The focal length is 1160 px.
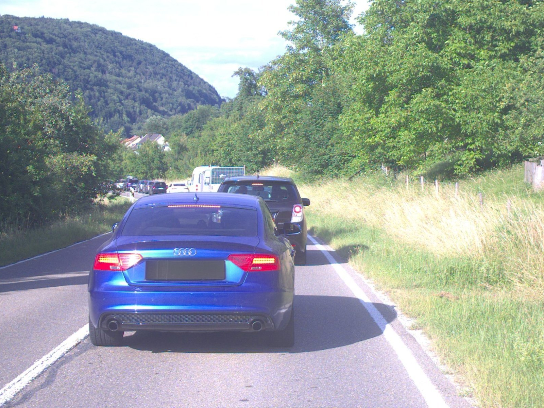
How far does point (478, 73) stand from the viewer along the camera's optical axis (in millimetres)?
45573

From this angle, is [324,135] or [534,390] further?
[324,135]

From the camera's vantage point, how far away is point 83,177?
142ft

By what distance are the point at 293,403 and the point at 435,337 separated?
3.63m

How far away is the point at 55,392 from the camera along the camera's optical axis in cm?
828

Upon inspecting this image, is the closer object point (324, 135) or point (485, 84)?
point (485, 84)

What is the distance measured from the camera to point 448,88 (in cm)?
4670

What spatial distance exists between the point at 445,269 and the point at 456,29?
30.8 meters

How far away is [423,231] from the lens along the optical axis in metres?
25.1

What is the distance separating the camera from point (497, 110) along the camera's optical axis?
4379 centimetres

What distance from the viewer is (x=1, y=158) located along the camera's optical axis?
81.1 ft

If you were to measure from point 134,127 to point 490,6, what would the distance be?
18.4 meters

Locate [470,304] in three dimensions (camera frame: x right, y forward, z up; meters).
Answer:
(2.27, 13.31, -1.14)

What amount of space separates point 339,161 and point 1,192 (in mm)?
49528

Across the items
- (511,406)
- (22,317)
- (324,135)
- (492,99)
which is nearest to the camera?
(511,406)

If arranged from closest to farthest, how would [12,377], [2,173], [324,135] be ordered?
[12,377] → [2,173] → [324,135]

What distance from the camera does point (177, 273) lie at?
9710 mm

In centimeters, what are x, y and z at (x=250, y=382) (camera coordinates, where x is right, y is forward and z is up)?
(-16, 887, -135)

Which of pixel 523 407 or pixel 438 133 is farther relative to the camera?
pixel 438 133

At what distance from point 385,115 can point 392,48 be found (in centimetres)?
324

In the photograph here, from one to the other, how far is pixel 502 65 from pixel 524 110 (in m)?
2.30

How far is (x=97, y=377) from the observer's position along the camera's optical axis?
29.4 ft

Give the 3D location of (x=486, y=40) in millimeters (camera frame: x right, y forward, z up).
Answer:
(9013, 48943, 6834)
